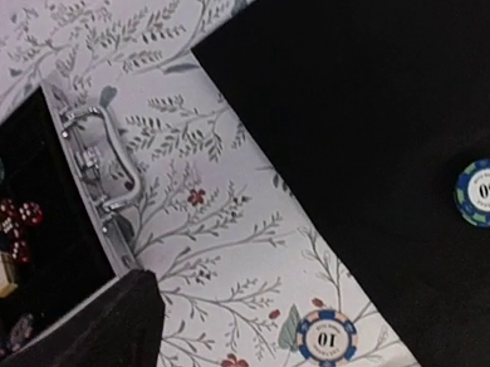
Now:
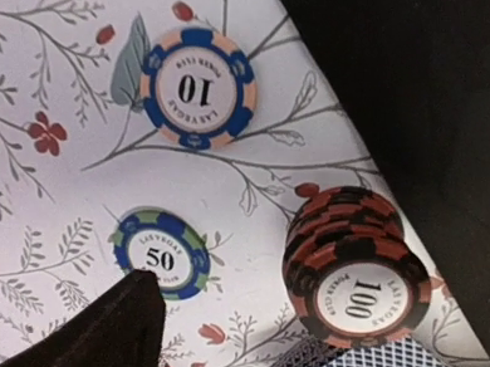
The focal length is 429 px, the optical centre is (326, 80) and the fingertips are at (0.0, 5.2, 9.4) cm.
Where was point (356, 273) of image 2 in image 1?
out of view
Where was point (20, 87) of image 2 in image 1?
[217, 340]
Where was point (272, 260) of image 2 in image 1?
out of view
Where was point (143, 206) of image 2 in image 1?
out of view
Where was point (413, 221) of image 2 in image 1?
out of view
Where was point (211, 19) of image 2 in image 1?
[333, 305]
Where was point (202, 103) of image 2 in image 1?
[331, 345]
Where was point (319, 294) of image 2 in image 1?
out of view
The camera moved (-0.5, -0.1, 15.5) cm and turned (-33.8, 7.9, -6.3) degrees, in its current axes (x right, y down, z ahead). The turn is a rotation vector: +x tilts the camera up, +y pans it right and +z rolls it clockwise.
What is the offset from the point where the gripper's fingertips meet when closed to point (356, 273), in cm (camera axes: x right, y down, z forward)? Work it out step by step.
Match in image 1: out of view, so can't triangulate
Depth by eye ≈ 10.7 cm
Right of the camera ≈ 0.8 cm
Down from the camera ≈ 5.2 cm
Offset = (right, down, depth) - fingertips = (0.8, 5.2, 10.7) - (0.0, 5.2, 9.4) = (0.8, 0.0, 1.3) cm
If I closed now, would that point be between the fingertips? maybe
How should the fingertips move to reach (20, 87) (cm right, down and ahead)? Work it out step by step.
Match in image 1: (217, 340)
Lens distortion: too large to triangulate
Depth by eye ≈ 13.9 cm
Right of the camera ≈ -12.0 cm
Down from the camera ≈ 0.3 cm
Offset = (right, down, depth) - fingertips = (-12.0, 0.3, 13.9) - (0.0, 5.2, 9.4) = (-12.0, -4.9, 4.5) cm
If I closed now, would that point be between the fingertips? no
